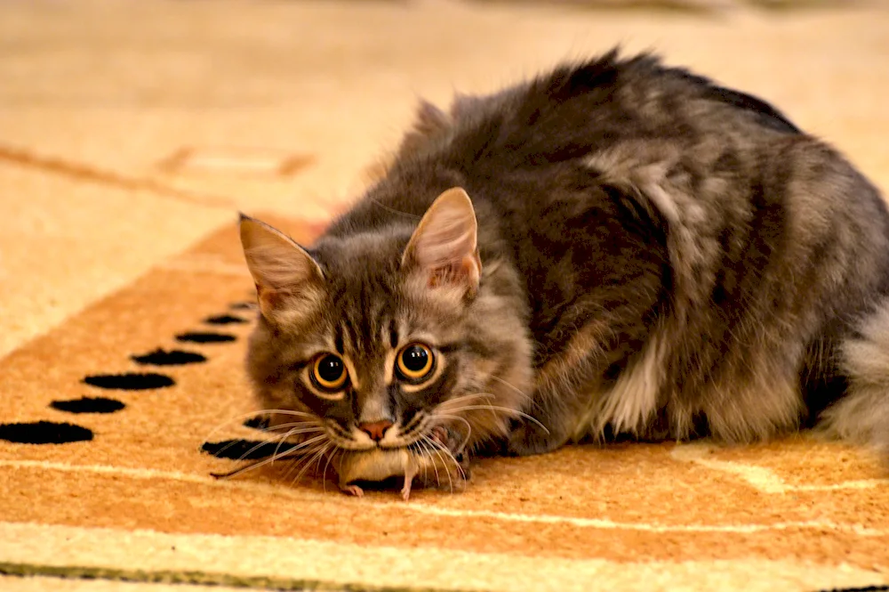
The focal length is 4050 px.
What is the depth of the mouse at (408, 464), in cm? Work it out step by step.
Opposite edges: (338, 485), (468, 454)
True span: about 6.0 cm
Span in pixels = sqrt((468 - 338)^2 + (485 - 454)^2) = 134 px
Distance = focal length * true span / span in pixels = 4050 * 6.0 / 134 = 181.3 cm
